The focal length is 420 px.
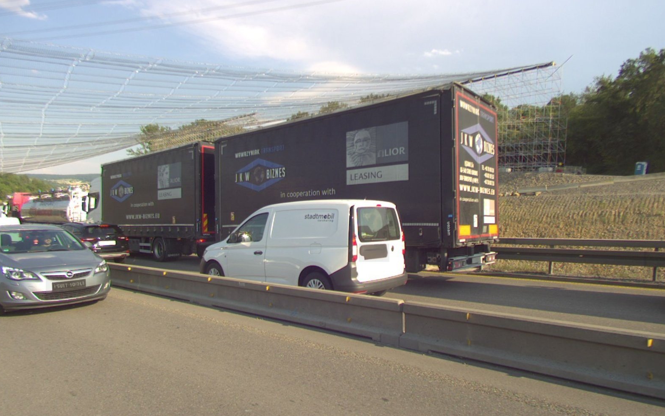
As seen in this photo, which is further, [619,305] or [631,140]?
[631,140]

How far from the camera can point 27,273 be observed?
7.25 meters

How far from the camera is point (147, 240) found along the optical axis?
15620mm

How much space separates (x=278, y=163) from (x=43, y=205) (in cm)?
2221

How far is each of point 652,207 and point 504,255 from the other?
56.2 metres

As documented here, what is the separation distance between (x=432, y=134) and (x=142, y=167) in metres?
11.9

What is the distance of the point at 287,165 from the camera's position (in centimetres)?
1108

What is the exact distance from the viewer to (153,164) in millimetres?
15582

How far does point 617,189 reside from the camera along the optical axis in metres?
59.7

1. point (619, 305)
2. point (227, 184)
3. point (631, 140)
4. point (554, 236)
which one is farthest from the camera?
point (631, 140)

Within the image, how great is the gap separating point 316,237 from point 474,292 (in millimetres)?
3638

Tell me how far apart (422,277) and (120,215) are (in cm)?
1463

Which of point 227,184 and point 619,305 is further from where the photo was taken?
point 227,184

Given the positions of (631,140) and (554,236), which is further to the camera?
(631,140)

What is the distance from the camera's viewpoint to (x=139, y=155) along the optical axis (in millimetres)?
16113

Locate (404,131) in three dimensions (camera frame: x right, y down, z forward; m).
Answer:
(1.49, -1.53, 8.90)

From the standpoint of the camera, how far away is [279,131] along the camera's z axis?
1141 centimetres

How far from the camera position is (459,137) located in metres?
8.30

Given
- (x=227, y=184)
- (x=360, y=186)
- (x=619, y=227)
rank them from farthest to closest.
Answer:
(x=619, y=227) → (x=227, y=184) → (x=360, y=186)

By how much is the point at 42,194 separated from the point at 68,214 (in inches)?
200

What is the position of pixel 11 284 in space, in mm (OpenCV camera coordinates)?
(-5558, 1283, 7083)

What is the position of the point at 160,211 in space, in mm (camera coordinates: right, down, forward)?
(-6218, 116, 15055)

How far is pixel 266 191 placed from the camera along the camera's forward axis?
454 inches
